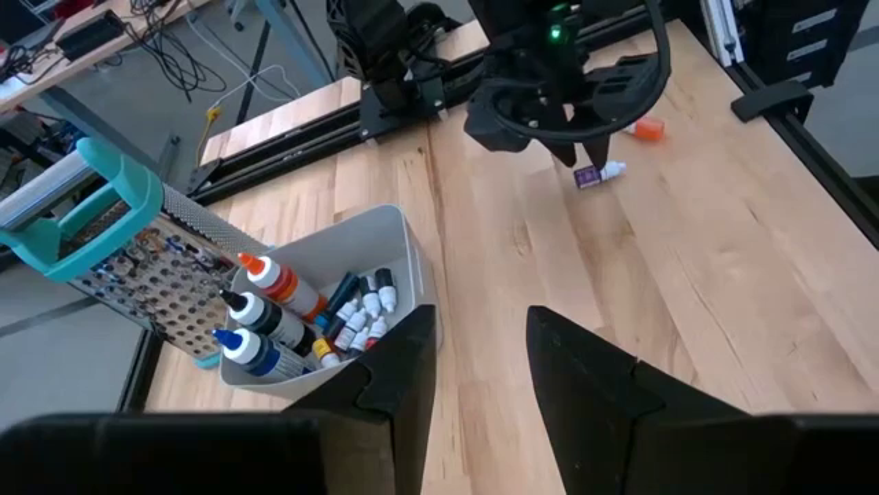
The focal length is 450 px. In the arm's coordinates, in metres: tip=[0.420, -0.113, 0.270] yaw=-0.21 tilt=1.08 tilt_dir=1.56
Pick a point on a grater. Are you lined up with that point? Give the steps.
Grater: pixel (139, 248)
Spot straight below the gripper: below the picture
Error right in the picture ≈ -0.340 m
Error up in the picture ≈ 0.201 m
Picture right, in the arm's axes = (cos(yaw), sin(yaw)) = (cos(-0.21), sin(-0.21)) = (0.978, -0.208)
Picture up, in the arm's axes = (-sin(yaw), cos(yaw)) = (0.208, 0.978)
Move = error right × picture right + error up × picture up = -0.340 × (0.978, -0.208) + 0.201 × (0.208, 0.978) = (-0.291, 0.267) m
Goal = tip + move = (0.420, -0.113) + (-0.291, 0.267) = (0.129, 0.154) m
Length of the move = √((-0.291)² + 0.267²) = 0.395 m
Lined up (within 0.02 m)? 0.395 ≥ 0.02, so no
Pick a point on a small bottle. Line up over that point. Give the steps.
Small bottle: pixel (254, 311)
Spot straight below the gripper: below the picture
Error right in the picture ≈ -0.257 m
Error up in the picture ≈ 0.159 m
Picture right, in the arm's axes = (cos(yaw), sin(yaw)) = (cos(-0.21), sin(-0.21)) = (0.978, -0.208)
Picture up, in the arm's axes = (-sin(yaw), cos(yaw)) = (0.208, 0.978)
Move = error right × picture right + error up × picture up = -0.257 × (0.978, -0.208) + 0.159 × (0.208, 0.978) = (-0.218, 0.209) m
Goal = tip + move = (0.420, -0.113) + (-0.218, 0.209) = (0.202, 0.096) m
Length of the move = √((-0.218)² + 0.209²) = 0.302 m
Already lined up (within 0.02 m)? 0.302 ≥ 0.02, so no
